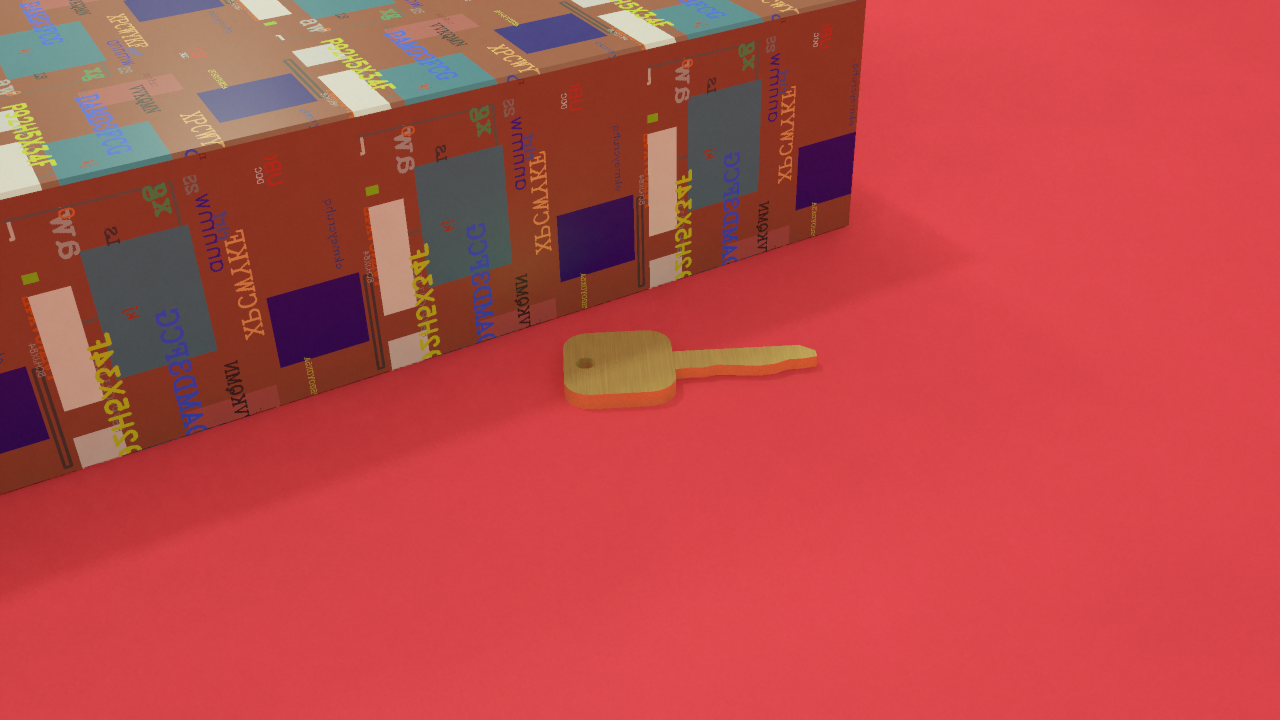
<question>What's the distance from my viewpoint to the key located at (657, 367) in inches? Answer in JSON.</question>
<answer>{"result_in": 10.6}</answer>
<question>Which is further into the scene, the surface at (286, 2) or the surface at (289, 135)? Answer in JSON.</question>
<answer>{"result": "surface at (286, 2)"}</answer>
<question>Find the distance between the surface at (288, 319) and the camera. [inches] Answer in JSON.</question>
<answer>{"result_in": 10.1}</answer>
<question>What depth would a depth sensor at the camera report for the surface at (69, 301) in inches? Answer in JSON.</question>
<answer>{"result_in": 9.2}</answer>
